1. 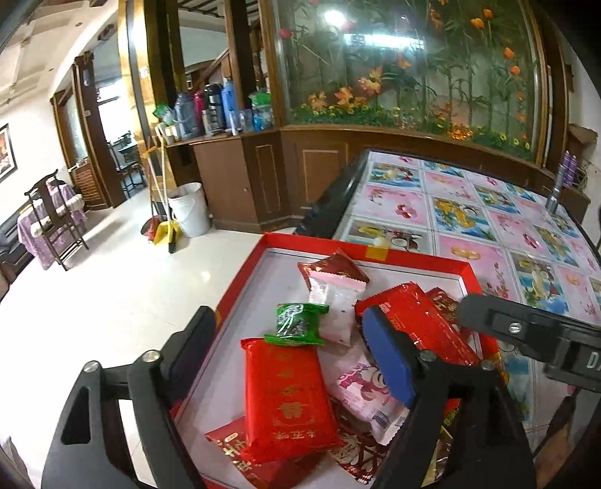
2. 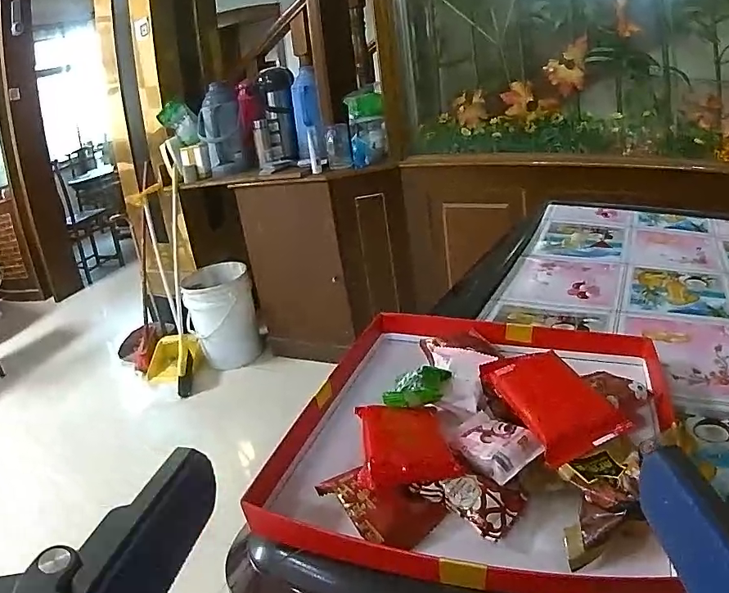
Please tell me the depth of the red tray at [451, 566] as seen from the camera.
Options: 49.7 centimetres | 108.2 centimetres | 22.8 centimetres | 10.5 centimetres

22.8 centimetres

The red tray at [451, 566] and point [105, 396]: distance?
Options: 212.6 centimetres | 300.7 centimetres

212.6 centimetres

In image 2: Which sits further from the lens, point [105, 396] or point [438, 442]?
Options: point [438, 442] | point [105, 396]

point [105, 396]

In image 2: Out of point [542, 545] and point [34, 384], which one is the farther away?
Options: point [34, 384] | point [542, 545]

point [34, 384]

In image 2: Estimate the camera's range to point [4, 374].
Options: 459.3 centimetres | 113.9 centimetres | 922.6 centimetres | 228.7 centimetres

228.7 centimetres

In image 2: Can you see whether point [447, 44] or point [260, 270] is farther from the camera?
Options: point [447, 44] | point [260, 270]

point [260, 270]

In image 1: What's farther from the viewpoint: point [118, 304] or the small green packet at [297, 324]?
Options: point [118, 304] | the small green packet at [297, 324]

point [118, 304]

